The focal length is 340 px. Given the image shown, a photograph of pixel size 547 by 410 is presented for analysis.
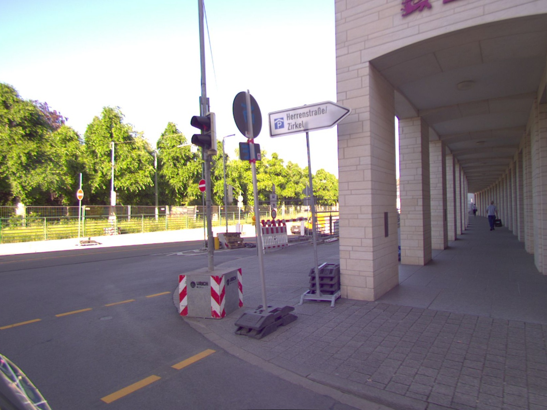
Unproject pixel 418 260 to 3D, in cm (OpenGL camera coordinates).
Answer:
(360, -133, -835)

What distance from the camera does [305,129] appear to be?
5.23 metres

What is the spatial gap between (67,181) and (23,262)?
2300 cm

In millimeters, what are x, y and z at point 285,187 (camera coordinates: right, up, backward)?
(2070, 2831, -55278)

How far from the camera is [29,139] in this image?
25352mm

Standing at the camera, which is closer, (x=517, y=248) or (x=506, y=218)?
(x=517, y=248)

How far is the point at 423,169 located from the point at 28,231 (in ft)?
72.7

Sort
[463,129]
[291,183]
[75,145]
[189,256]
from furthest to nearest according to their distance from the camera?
[291,183], [75,145], [189,256], [463,129]

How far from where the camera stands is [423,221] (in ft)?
27.2

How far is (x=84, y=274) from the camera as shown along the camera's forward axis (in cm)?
985

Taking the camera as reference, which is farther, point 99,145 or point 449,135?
point 99,145

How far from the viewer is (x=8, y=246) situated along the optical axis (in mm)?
17244

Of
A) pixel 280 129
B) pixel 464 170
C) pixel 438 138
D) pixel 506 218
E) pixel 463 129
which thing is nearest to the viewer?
pixel 280 129

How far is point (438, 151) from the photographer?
11.2 metres

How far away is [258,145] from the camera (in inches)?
195

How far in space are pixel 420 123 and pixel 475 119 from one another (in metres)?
2.19

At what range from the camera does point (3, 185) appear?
79.9 ft

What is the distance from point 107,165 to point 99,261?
18774mm

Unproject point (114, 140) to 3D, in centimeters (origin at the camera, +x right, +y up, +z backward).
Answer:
(-1361, 538, -2971)

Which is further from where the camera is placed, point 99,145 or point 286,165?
point 286,165

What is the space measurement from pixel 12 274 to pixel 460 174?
62.5ft

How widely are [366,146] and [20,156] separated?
24679 mm

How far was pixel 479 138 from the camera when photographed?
11432mm
